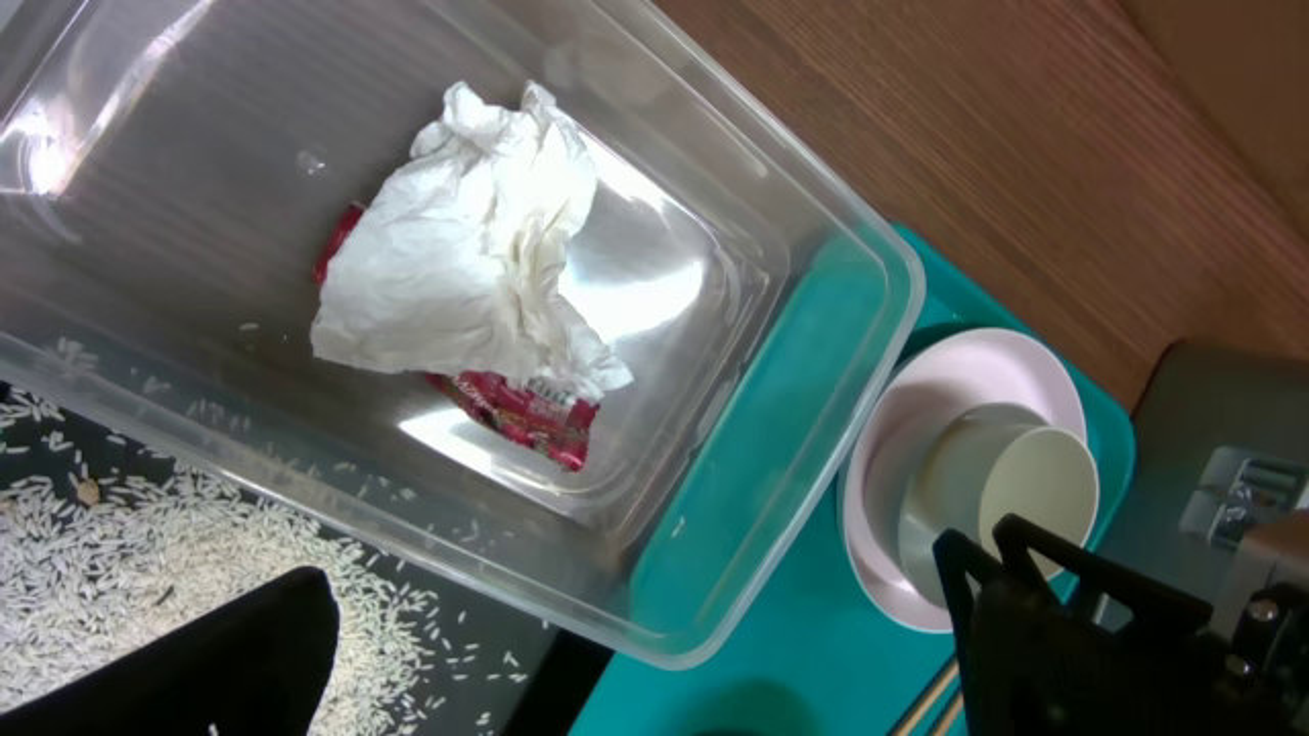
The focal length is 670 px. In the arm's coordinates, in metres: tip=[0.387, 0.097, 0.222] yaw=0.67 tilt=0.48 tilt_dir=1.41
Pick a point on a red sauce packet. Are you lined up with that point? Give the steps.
Red sauce packet: at (534, 416)
Spot straight below the gripper: (488, 390)
Error right in the picture: about 0.018 m
Error up in the picture: about -0.012 m
Picture right, in the arm's axes = (cos(yaw), sin(yaw)) = (cos(0.67), sin(0.67)) = (0.784, 0.621)
Picture up, in the arm's axes = (-sin(yaw), cos(yaw)) = (-0.621, 0.784)
Move = error right * picture right + error up * picture up = 0.018 * (0.784, 0.621) + (-0.012) * (-0.621, 0.784) = (0.022, 0.002) m
Target = tip + move = (0.387, 0.097) + (0.022, 0.002) = (0.409, 0.099) m
Length of the move = sqrt(0.022^2 + 0.002^2) = 0.022 m
Lined up (within 0.02 m)? 0.022 >= 0.02, so no
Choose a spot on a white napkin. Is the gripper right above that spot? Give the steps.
White napkin: at (442, 303)
Spot straight below the gripper: (488, 390)
Error right in the picture: about -0.017 m
Error up in the picture: about 0.035 m
Picture right, in the arm's axes = (cos(yaw), sin(yaw)) = (cos(0.67), sin(0.67)) = (0.784, 0.621)
Picture up, in the arm's axes = (-sin(yaw), cos(yaw)) = (-0.621, 0.784)
Move = error right * picture right + error up * picture up = -0.017 * (0.784, 0.621) + 0.035 * (-0.621, 0.784) = (-0.035, 0.017) m
Target = tip + move = (0.387, 0.097) + (-0.035, 0.017) = (0.352, 0.114) m
Length of the move = sqrt((-0.035)^2 + 0.017^2) = 0.039 m
Lined up (within 0.02 m)? 0.039 >= 0.02, so no
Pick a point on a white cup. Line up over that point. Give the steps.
White cup: at (1007, 467)
Spot straight below the gripper: (488, 390)
Error right in the picture: about 0.227 m
Error up in the picture: about -0.038 m
Picture right, in the arm's axes = (cos(yaw), sin(yaw)) = (cos(0.67), sin(0.67)) = (0.784, 0.621)
Picture up, in the arm's axes = (-sin(yaw), cos(yaw)) = (-0.621, 0.784)
Move = error right * picture right + error up * picture up = 0.227 * (0.784, 0.621) + (-0.038) * (-0.621, 0.784) = (0.202, 0.111) m
Target = tip + move = (0.387, 0.097) + (0.202, 0.111) = (0.589, 0.208) m
Length of the move = sqrt(0.202^2 + 0.111^2) = 0.230 m
Lined up before the move (within 0.02 m)? 0.230 >= 0.02, so no
